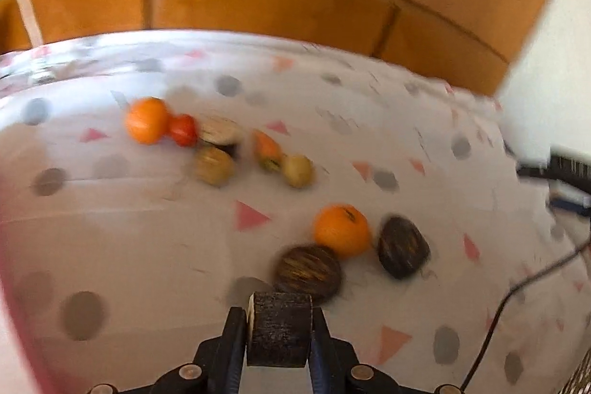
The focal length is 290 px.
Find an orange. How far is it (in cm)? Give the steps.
Position in the image: (342, 229)
Opposite edges: (318, 214), (370, 247)
Size in the image = √((370 − 318)² + (247 − 214)²) = 62 px
True size ≈ 4.3 cm
Distance = focal length × true size / size in the image = 290 × 4.3 / 62 = 20.1 cm
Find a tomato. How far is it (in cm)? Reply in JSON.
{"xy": [183, 131], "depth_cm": 22.7}
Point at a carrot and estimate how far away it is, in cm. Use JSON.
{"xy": [265, 145], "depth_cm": 24.7}
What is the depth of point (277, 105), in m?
0.312
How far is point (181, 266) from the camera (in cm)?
17.9
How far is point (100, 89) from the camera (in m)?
0.245
